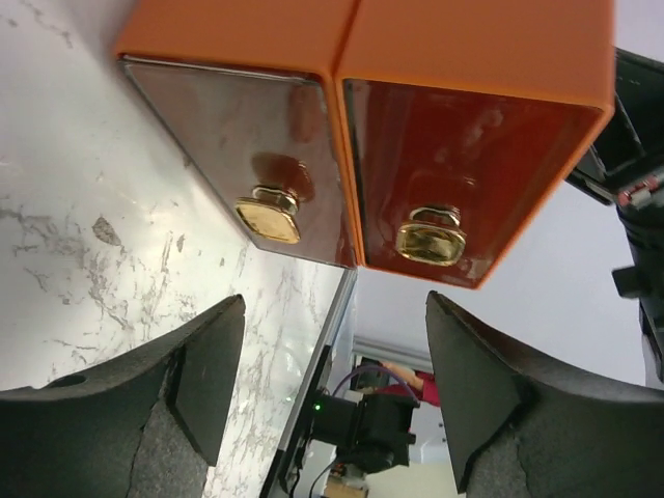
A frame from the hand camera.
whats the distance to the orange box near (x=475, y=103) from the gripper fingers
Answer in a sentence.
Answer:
The distance from the fingertips to the orange box near (x=475, y=103) is 8.1 cm.
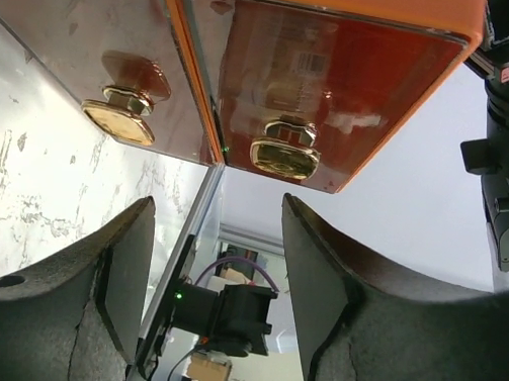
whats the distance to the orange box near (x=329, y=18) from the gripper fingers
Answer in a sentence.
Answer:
The distance from the fingertips to the orange box near (x=329, y=18) is 8.1 cm.
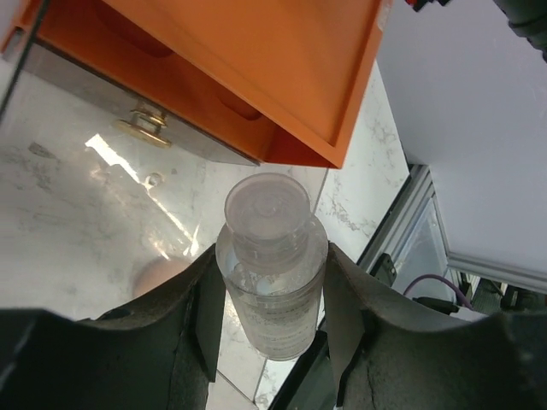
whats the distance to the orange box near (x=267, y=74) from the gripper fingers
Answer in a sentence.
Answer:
The distance from the fingertips to the orange box is 8.2 cm.
